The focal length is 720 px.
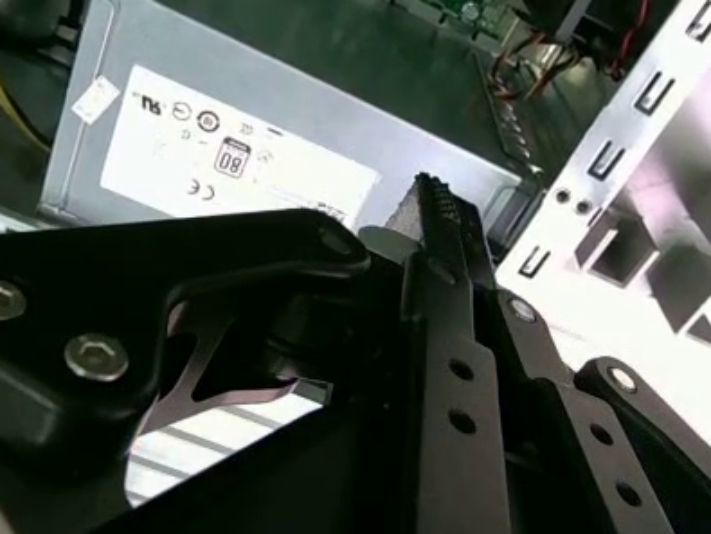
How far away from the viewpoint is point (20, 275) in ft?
0.272

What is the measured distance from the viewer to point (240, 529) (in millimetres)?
69

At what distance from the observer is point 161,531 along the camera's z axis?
66mm

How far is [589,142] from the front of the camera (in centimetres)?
19.5

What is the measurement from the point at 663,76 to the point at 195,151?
135 mm

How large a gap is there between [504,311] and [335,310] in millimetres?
30

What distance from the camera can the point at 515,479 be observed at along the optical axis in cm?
9.2

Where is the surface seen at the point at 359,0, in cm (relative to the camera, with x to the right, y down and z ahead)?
(0.2, -11.6, 31.0)

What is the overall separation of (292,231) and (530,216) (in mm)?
115

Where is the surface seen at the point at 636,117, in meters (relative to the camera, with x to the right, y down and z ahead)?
(0.076, -0.040, 0.190)

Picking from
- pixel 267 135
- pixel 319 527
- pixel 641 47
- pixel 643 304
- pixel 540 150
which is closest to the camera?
pixel 319 527

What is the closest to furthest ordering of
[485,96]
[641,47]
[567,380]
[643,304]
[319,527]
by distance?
1. [319,527]
2. [567,380]
3. [641,47]
4. [485,96]
5. [643,304]

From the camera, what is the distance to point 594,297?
425 mm

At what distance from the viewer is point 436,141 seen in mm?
212

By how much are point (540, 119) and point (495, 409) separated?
0.201 meters

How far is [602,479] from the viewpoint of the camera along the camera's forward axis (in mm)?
84

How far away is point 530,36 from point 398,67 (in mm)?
65

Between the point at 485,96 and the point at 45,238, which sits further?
the point at 485,96

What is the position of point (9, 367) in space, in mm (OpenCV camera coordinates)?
(-34, 10, 71)

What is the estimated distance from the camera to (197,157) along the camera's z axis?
0.220 metres

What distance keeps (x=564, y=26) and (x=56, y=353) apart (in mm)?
162

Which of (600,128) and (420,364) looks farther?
(600,128)

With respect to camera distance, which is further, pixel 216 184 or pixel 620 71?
pixel 216 184
